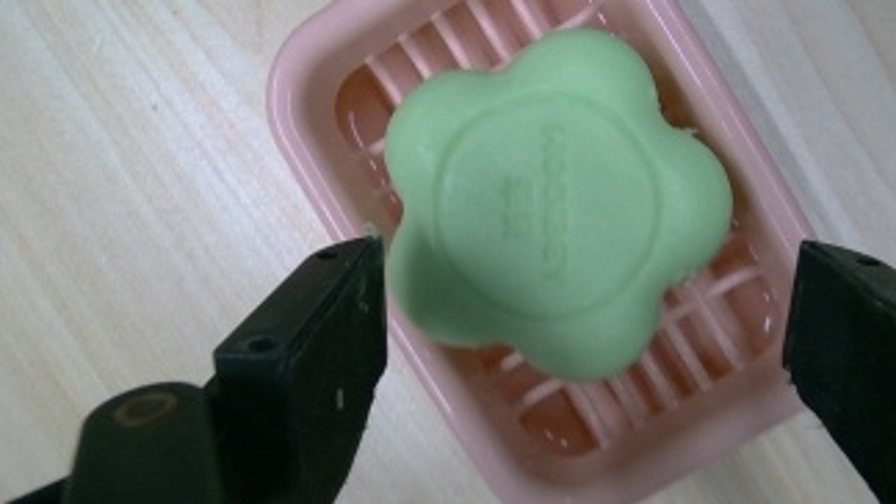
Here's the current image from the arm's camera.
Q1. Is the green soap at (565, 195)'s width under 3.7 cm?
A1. no

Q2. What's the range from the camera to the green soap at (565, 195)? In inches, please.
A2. 4 in from the camera.

